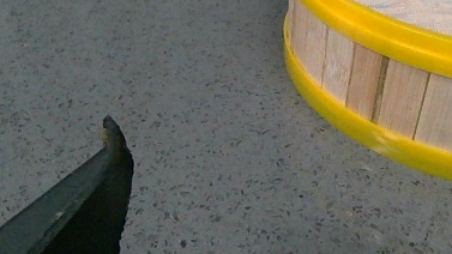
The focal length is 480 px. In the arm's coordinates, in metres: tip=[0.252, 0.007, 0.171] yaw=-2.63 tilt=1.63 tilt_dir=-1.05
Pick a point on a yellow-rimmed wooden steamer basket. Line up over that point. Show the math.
Yellow-rimmed wooden steamer basket: pixel (451, 106)
Spot straight below the gripper: below the image
Error right in the image ≈ 0.061 m
Error up in the image ≈ 0.085 m
Image right, in the arm's axes = (cos(yaw), sin(yaw)) = (cos(-2.63), sin(-2.63)) = (-0.872, -0.490)
Image up, in the arm's axes = (-sin(yaw), cos(yaw)) = (0.490, -0.872)
Move = error right × image right + error up × image up = 0.061 × (-0.872, -0.490) + 0.085 × (0.490, -0.872) = (-0.012, -0.104) m
Goal = tip + move = (0.252, 0.007) + (-0.012, -0.104) = (0.240, -0.097) m
Distance to move = √((-0.012)² + (-0.104)²) = 0.105 m
Lined up already (within 0.02 m)? 0.105 ≥ 0.02, so no
